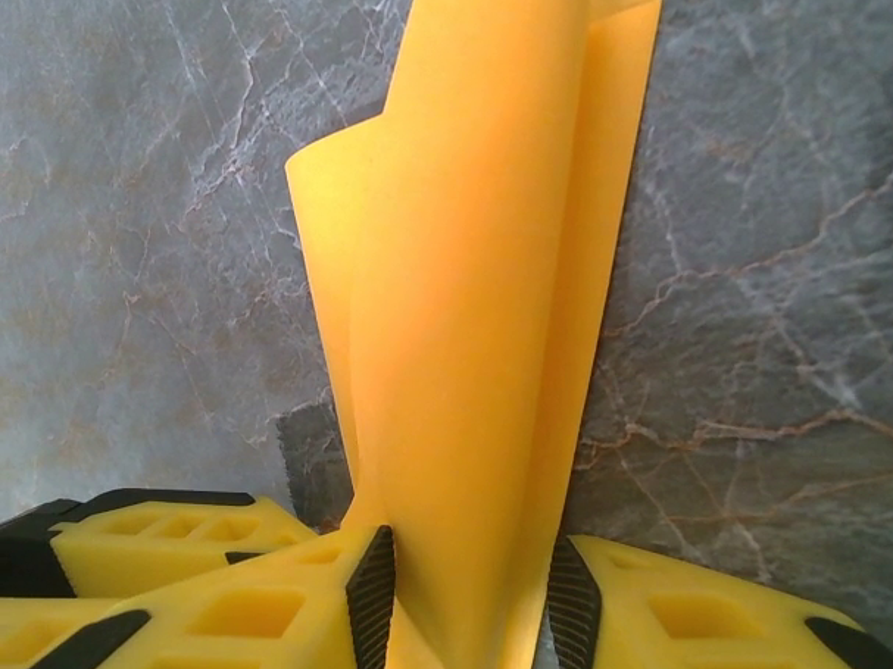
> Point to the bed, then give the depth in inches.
bed not visible
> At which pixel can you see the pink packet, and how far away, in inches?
pink packet not visible
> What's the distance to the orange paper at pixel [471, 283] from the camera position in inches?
3.1 in
